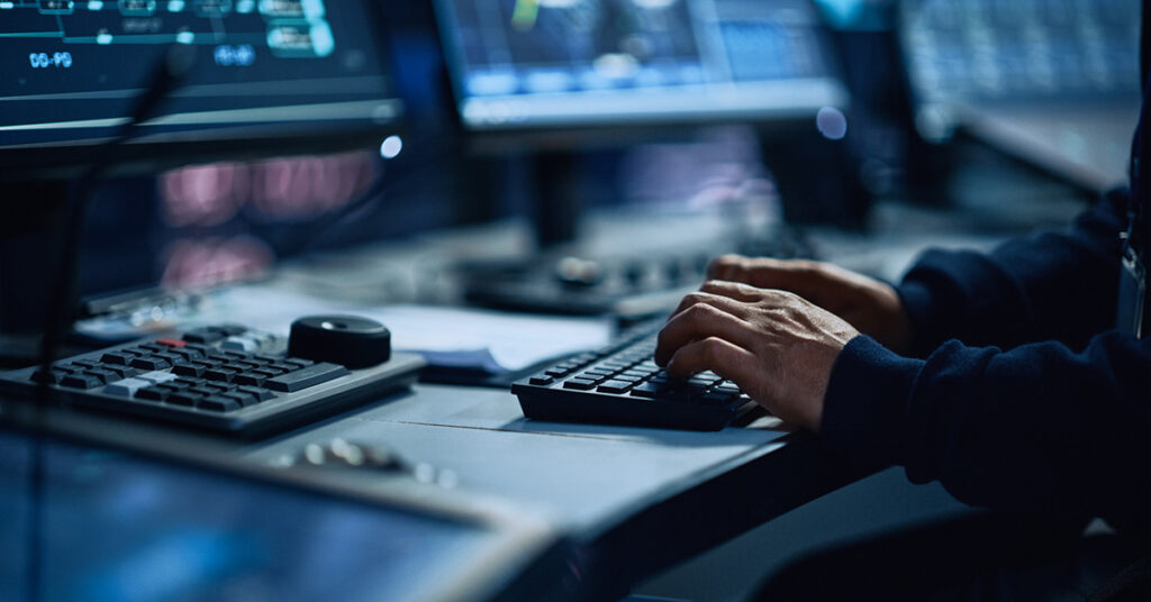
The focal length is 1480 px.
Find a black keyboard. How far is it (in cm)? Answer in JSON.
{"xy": [628, 389], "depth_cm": 92.3}
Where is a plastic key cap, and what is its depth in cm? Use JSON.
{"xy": [306, 377], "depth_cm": 92.0}
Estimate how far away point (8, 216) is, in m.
1.107
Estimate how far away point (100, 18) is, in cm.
103.5
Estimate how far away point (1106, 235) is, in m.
1.171
